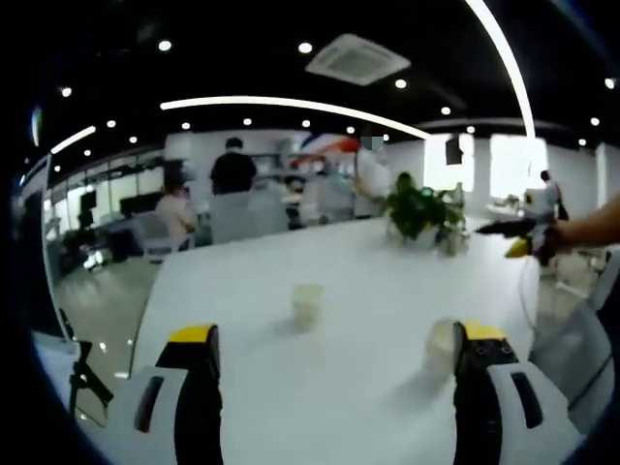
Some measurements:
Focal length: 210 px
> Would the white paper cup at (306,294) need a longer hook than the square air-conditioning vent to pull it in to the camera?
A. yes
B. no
B
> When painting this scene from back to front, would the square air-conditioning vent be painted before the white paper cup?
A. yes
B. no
A
